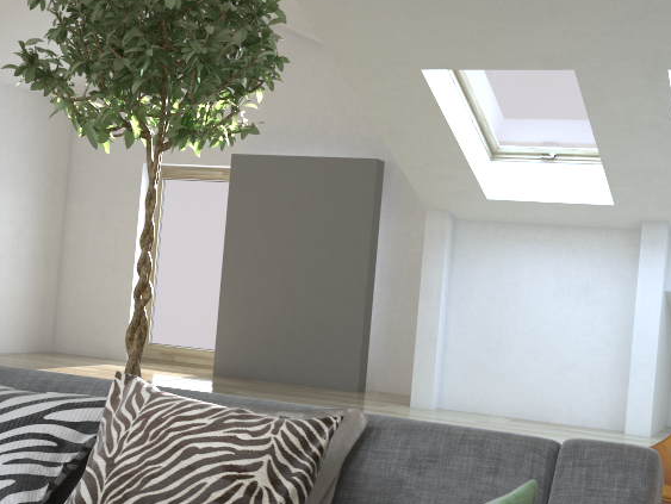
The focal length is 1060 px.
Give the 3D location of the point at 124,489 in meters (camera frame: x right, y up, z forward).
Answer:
(-0.41, -0.46, 2.07)

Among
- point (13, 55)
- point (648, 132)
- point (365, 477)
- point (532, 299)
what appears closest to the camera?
point (365, 477)

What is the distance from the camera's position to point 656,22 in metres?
6.07

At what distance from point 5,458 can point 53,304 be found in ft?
32.5

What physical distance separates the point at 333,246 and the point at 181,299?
2.18 metres

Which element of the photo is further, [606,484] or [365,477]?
[365,477]

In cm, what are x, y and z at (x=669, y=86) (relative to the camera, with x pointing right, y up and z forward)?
(211, 105, 661)

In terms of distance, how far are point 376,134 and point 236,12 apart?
7.41m

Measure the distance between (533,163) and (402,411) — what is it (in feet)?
7.54

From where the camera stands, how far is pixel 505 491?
2.15 m

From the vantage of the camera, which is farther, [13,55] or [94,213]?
[94,213]

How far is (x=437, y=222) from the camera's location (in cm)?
910

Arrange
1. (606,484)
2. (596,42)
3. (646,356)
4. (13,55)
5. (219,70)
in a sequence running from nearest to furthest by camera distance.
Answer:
(606,484)
(219,70)
(596,42)
(646,356)
(13,55)

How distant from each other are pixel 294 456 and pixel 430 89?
18.3ft

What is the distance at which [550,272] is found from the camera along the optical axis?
347 inches

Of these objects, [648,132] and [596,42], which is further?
[648,132]

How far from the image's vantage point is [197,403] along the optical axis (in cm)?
219

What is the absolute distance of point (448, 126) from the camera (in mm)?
7765

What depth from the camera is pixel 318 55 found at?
1085 cm

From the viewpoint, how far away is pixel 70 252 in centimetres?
1200

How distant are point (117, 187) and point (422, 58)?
18.5 ft

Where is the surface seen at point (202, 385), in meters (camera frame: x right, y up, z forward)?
(-1.19, -1.20, 9.56)

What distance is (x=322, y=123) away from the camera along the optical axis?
35.4ft
